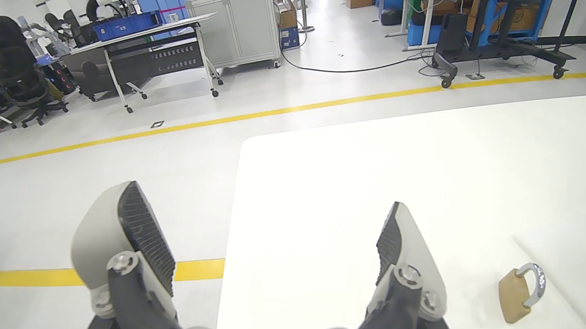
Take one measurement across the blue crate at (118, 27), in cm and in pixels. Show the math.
Actual span: about 63.2 cm
Opposite edges: (96, 33), (161, 16)
Span in the image = sqrt((161 - 96)^2 + (33 - 16)^2) = 67 px
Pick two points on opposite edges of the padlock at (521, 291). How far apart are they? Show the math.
Actual span: about 3.7 cm
Opposite edges: (510, 272), (531, 307)
Span in the image = sqrt((531 - 510)^2 + (307 - 272)^2) = 41 px
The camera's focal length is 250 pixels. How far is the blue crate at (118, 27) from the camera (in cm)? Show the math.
Depth = focal length * actual span / span in the image = 250 * 63.2 / 67 = 235.8 cm
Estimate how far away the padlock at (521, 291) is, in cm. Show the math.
Depth = focal length * actual span / span in the image = 250 * 3.7 / 41 = 22.6 cm
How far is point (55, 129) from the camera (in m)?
2.739
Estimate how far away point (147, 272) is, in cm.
8.3
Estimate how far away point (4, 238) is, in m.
1.494
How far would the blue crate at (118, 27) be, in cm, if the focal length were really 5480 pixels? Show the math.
Depth = focal length * actual span / span in the image = 5480 * 63.2 / 67 = 5169.2 cm
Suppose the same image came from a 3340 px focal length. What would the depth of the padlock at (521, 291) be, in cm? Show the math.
Depth = focal length * actual span / span in the image = 3340 * 3.7 / 41 = 301.4 cm
